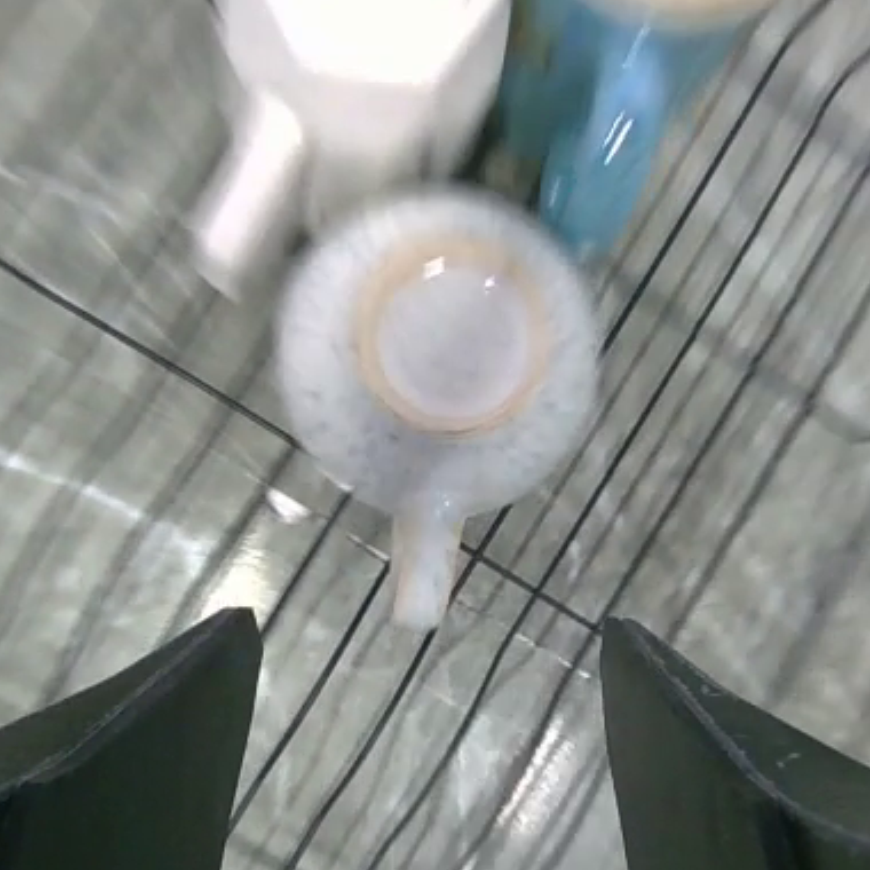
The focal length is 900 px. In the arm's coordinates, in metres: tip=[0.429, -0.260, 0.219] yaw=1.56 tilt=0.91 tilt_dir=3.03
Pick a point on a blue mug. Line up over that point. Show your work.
Blue mug: pixel (612, 51)
Going straight down, the gripper lands at: (397, 595)
Offset right in the picture ≈ 0.052 m
Offset up in the picture ≈ 0.146 m
Picture right, in the arm's axes = (cos(yaw), sin(yaw)) = (cos(1.56), sin(1.56)) = (0.011, 1.000)
Picture up, in the arm's axes = (-sin(yaw), cos(yaw)) = (-1.000, 0.011)
Move = offset right * picture right + offset up * picture up = 0.052 * (0.011, 1.000) + 0.146 * (-1.000, 0.011) = (-0.145, 0.054) m
Goal = tip + move = (0.429, -0.260) + (-0.145, 0.054) = (0.284, -0.206) m
Length of the move = sqrt((-0.145)^2 + 0.054^2) = 0.155 m
Lined up already (within 0.02 m)? 0.155 >= 0.02, so no
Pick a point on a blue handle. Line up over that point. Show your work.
Blue handle: pixel (596, 168)
Going straight down, the gripper lands at: (397, 595)
Offset right in the picture ≈ 0.051 m
Offset up in the picture ≈ 0.118 m
Picture right, in the arm's axes = (cos(yaw), sin(yaw)) = (cos(1.56), sin(1.56)) = (0.011, 1.000)
Picture up, in the arm's axes = (-sin(yaw), cos(yaw)) = (-1.000, 0.011)
Move = offset right * picture right + offset up * picture up = 0.051 * (0.011, 1.000) + 0.118 * (-1.000, 0.011) = (-0.117, 0.052) m
Goal = tip + move = (0.429, -0.260) + (-0.117, 0.052) = (0.312, -0.208) m
Length of the move = sqrt((-0.117)^2 + 0.052^2) = 0.128 m
Lined up already (within 0.02 m)? 0.128 >= 0.02, so no
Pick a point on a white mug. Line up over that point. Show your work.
White mug: pixel (438, 326)
Going straight down, the gripper lands at: (397, 595)
Offset right in the picture ≈ 0.008 m
Offset up in the picture ≈ 0.073 m
Picture right, in the arm's axes = (cos(yaw), sin(yaw)) = (cos(1.56), sin(1.56)) = (0.011, 1.000)
Picture up, in the arm's axes = (-sin(yaw), cos(yaw)) = (-1.000, 0.011)
Move = offset right * picture right + offset up * picture up = 0.008 * (0.011, 1.000) + 0.073 * (-1.000, 0.011) = (-0.073, 0.009) m
Goal = tip + move = (0.429, -0.260) + (-0.073, 0.009) = (0.356, -0.251) m
Length of the move = sqrt((-0.073)^2 + 0.009^2) = 0.074 m
Lined up already (within 0.02 m)? 0.074 >= 0.02, so no
